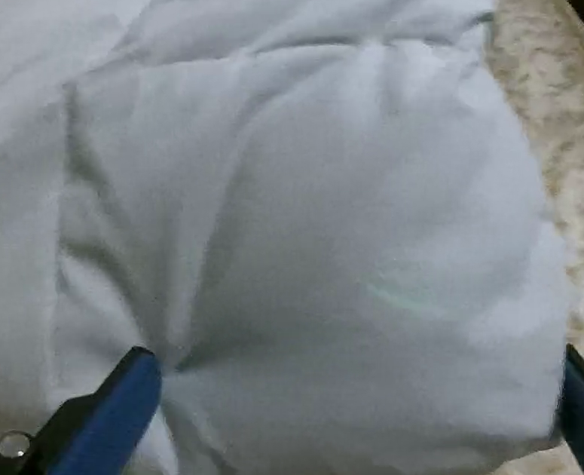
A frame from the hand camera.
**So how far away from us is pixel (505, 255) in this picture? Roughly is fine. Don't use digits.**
Nine centimetres

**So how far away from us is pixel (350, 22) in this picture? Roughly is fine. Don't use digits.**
Thirteen centimetres

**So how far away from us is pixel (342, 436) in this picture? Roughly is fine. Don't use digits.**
Nine centimetres

